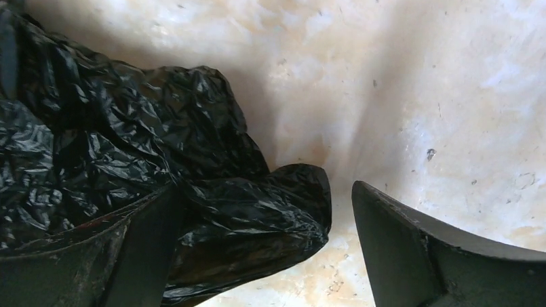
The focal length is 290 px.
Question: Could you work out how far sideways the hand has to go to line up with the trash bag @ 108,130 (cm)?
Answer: 6.9 centimetres to the left

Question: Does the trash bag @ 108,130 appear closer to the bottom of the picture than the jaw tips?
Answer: no

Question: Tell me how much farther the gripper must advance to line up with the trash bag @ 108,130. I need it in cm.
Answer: about 0.7 centimetres

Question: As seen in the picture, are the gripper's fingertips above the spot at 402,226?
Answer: yes

